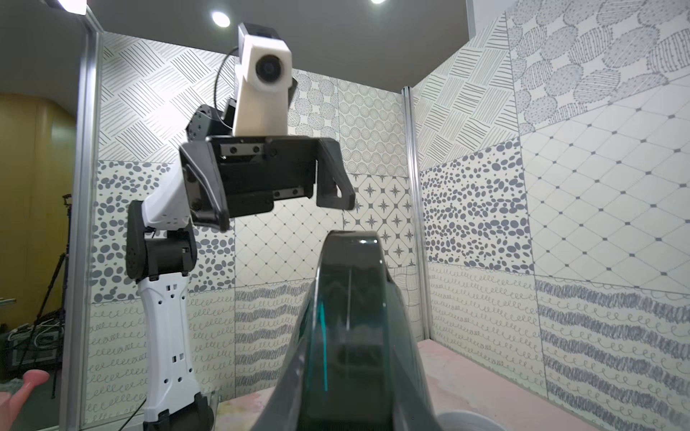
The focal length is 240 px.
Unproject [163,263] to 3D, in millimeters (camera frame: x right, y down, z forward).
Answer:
(-311, 86, 420)

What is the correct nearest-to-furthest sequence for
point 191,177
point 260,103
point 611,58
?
point 191,177 → point 260,103 → point 611,58

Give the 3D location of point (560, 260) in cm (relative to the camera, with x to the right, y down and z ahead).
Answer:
(50.7, 10.9, 55.7)

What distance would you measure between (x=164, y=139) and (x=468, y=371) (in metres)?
1.061

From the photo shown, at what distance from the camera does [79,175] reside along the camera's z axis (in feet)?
1.931

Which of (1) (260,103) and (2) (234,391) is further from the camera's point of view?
(2) (234,391)

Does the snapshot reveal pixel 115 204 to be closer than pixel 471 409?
No

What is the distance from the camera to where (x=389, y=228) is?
0.937 m

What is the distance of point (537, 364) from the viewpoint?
605mm

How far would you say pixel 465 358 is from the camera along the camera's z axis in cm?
75.0

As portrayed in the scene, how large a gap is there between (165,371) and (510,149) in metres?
0.879

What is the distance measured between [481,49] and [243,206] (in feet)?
2.795

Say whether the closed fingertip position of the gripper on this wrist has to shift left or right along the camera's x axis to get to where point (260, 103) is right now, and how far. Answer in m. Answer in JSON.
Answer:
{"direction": "left", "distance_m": 0.072}

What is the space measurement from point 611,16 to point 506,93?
0.700 ft

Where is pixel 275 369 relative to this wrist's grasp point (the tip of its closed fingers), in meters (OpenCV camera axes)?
(-0.201, 0.398, 0.636)

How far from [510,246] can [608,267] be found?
0.627ft

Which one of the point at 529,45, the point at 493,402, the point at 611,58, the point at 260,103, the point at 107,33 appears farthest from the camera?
the point at 107,33

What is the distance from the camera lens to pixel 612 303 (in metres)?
0.480

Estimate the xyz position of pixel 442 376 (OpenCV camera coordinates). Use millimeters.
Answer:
(281, 430, 672)

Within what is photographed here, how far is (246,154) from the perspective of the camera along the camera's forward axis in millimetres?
228

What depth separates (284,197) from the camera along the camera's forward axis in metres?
0.262

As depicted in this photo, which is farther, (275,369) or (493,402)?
(275,369)

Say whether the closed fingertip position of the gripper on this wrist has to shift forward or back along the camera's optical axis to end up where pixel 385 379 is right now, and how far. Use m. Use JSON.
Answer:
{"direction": "back", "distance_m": 0.034}

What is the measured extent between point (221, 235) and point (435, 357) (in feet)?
2.456

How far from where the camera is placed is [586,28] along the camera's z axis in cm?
51.0

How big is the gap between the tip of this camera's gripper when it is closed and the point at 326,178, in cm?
16.9

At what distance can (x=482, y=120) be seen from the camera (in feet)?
2.399
